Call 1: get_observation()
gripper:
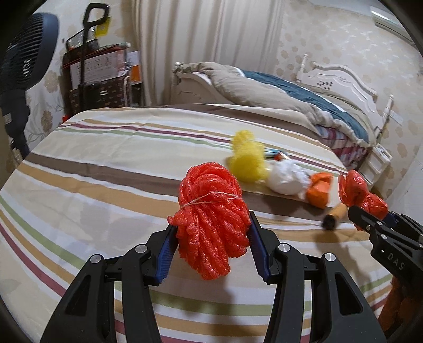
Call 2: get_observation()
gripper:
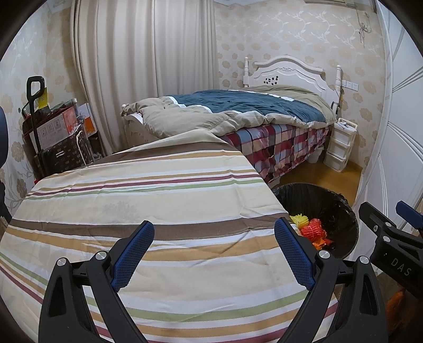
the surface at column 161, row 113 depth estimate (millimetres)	707
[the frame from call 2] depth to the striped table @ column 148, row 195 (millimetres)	304
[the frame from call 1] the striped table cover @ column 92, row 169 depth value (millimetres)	196
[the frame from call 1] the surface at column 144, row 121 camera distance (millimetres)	321
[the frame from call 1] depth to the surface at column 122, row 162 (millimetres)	216
